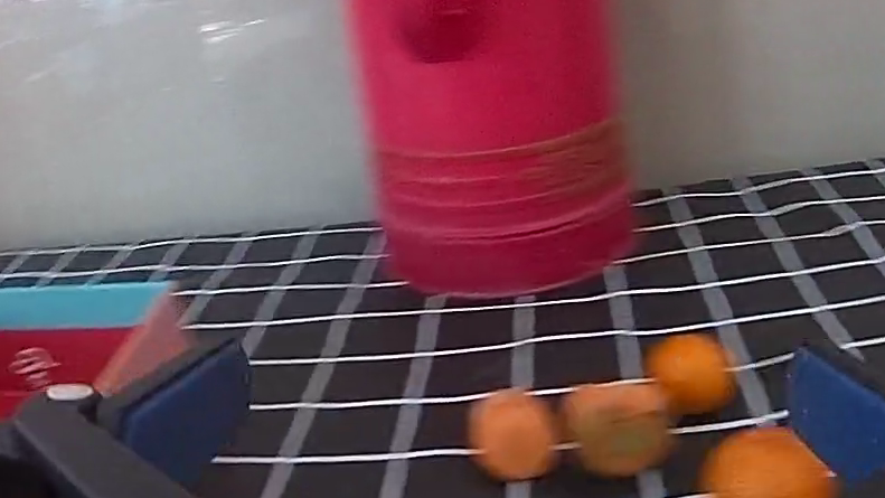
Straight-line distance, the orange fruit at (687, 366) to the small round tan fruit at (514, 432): 6.9 cm.
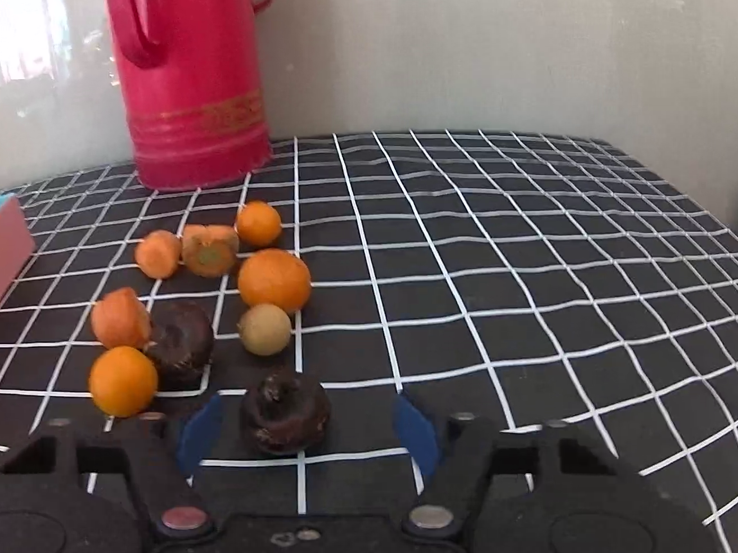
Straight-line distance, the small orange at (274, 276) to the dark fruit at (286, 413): 7.8 cm.
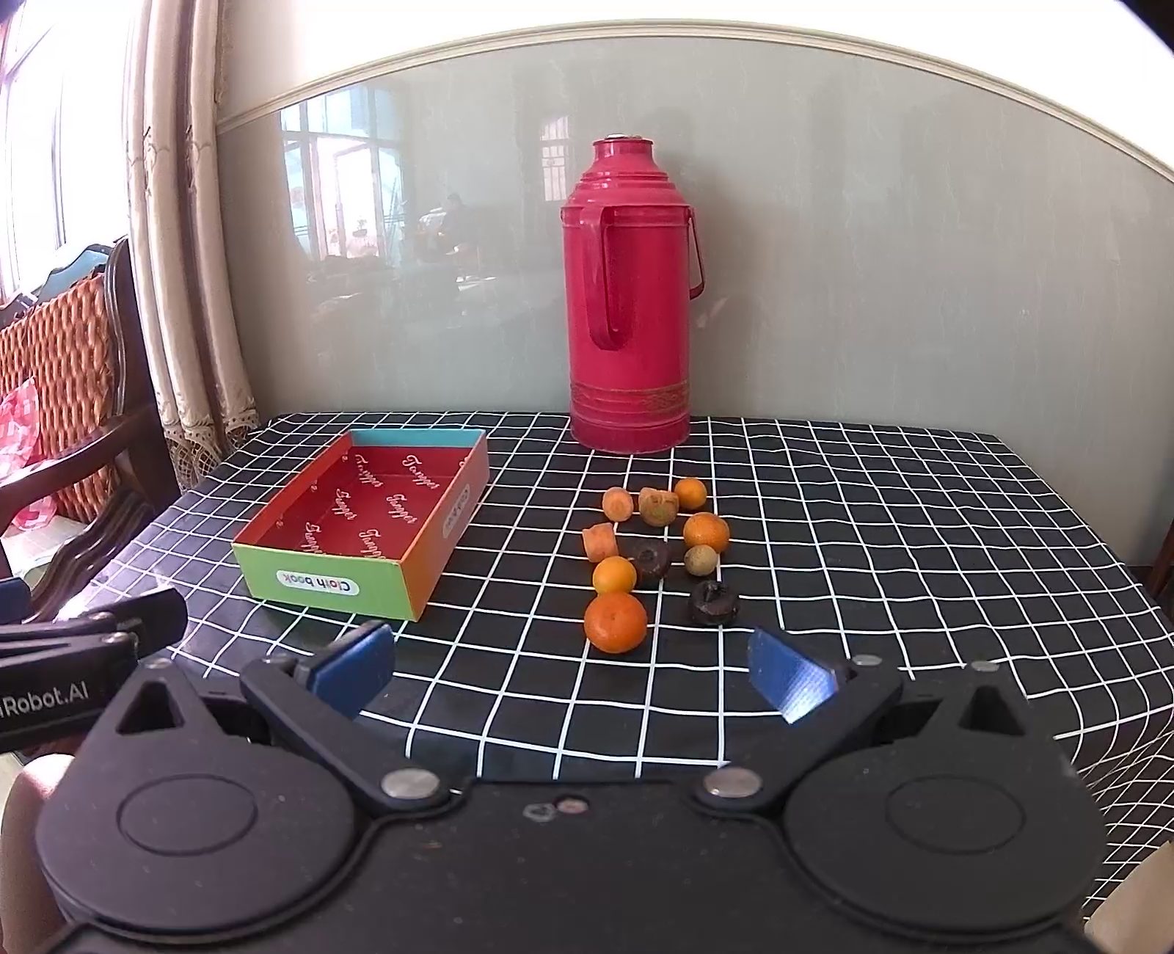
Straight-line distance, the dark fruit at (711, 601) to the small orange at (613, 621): 7.8 cm.
